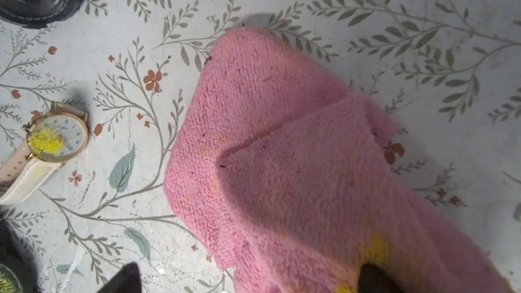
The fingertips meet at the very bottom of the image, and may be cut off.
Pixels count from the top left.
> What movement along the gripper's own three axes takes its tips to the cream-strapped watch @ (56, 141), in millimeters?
left: 125, up: 9, forward: 80
